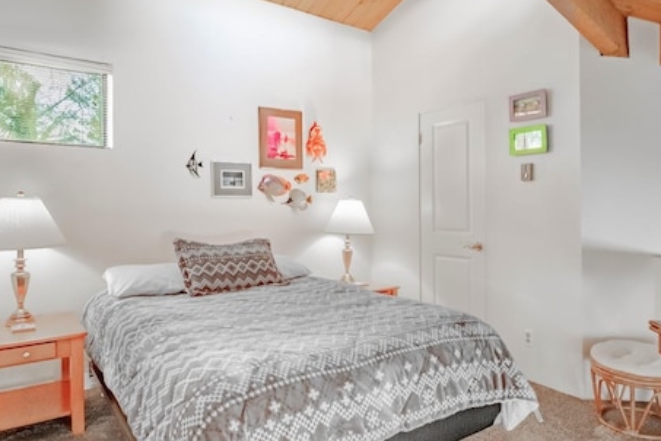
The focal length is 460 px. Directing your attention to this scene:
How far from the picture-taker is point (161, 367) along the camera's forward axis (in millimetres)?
1634

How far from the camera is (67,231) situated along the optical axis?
302 centimetres

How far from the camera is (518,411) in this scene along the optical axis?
2.07 m

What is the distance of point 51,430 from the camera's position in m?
2.49

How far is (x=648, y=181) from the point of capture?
9.19 feet

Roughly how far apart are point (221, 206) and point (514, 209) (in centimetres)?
220

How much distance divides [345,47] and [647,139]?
2.62 m

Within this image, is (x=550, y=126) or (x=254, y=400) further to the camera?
(x=550, y=126)

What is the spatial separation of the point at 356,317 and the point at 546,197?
5.49 ft

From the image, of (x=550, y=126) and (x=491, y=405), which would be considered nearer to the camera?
(x=491, y=405)

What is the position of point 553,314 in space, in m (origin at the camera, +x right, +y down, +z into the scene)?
(1.48, 0.62, 2.96)

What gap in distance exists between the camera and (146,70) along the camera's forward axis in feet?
10.9

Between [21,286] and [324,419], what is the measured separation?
6.75 feet

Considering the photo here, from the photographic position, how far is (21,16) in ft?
9.58

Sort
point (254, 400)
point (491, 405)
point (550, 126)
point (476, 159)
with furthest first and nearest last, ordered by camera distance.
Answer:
point (476, 159) → point (550, 126) → point (491, 405) → point (254, 400)

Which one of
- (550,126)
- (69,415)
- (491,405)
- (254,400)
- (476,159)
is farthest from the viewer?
(476,159)

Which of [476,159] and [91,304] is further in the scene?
[476,159]

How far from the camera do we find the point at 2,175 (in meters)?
2.83

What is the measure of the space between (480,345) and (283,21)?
3151 mm

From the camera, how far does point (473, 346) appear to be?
197 cm

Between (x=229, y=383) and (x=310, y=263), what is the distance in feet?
8.67

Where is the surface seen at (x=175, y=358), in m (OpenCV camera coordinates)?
(-0.55, 0.49, 1.65)

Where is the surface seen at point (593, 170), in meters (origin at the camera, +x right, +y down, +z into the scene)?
(1.63, -0.31, 2.77)
